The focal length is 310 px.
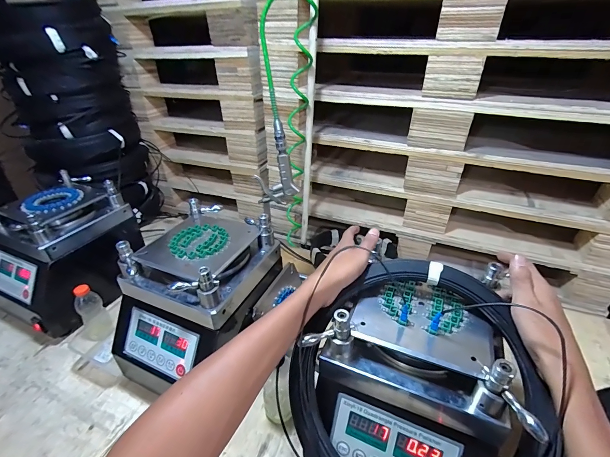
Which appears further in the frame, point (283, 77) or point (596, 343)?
point (283, 77)

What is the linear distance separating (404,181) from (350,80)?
1.925 feet

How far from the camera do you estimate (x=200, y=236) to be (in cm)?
58.4

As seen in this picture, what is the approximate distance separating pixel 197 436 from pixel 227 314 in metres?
0.25

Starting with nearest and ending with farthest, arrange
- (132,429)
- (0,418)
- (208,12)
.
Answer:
(132,429), (0,418), (208,12)

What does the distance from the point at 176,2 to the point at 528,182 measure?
1.26 meters

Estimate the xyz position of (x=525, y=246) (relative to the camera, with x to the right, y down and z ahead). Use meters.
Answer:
(0.613, 0.050, 0.850)

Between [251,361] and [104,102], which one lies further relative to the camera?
[104,102]

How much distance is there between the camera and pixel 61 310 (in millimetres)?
772

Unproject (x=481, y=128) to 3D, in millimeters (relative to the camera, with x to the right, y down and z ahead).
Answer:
(582, -329, 1009)

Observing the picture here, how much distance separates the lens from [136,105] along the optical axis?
1.12 metres

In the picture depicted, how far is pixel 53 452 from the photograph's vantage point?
53.2 centimetres

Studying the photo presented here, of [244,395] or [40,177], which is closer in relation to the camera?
[244,395]

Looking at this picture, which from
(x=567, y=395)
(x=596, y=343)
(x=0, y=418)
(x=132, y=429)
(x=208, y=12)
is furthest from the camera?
(x=208, y=12)

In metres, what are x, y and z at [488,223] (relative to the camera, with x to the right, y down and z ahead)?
(0.567, -0.015, 0.947)

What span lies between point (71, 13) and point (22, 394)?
3.419ft

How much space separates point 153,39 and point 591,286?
154.7 centimetres

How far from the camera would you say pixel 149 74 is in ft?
3.72

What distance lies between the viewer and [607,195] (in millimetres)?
713

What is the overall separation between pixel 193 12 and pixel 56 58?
0.40 meters

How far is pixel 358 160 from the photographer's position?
108.7 cm

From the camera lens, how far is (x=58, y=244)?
66.1 cm

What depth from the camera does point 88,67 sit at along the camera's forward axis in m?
0.92
